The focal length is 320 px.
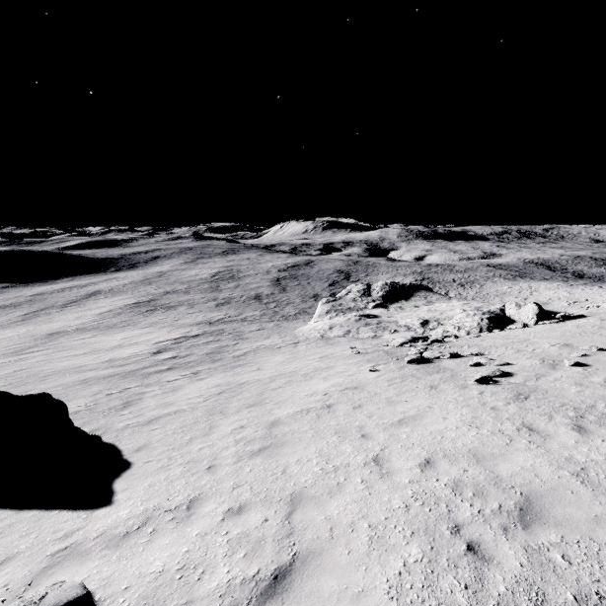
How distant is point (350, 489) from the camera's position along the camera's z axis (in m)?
6.40

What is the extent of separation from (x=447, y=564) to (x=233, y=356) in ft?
68.7

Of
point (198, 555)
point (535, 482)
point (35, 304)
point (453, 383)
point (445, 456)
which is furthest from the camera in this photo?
point (35, 304)

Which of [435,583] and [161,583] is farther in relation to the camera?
[161,583]

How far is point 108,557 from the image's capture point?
541 centimetres

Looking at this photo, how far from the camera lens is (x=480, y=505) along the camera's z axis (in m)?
5.44

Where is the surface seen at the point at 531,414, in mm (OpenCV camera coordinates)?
(6381, 3116, 8755)

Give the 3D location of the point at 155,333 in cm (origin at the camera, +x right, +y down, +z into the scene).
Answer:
(-1769, 367, 3812)

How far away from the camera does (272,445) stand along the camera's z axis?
29.1 ft

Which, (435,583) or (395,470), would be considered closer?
(435,583)

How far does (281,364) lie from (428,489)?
1447cm

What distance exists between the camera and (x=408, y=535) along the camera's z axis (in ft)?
16.3

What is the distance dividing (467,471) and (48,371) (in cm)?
2792

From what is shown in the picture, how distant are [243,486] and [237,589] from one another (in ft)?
8.70

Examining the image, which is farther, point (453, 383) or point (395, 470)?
point (453, 383)

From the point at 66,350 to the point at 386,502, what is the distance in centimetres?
3551

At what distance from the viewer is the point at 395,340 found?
2566cm

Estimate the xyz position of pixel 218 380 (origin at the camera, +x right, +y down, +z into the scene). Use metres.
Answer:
(-4.62, 4.27, 17.38)

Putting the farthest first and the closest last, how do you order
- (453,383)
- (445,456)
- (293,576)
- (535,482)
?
(453,383), (445,456), (535,482), (293,576)

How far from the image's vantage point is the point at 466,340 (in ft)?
74.7

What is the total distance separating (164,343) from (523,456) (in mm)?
30883

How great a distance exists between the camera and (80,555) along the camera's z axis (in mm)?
5542

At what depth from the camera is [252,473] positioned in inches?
297
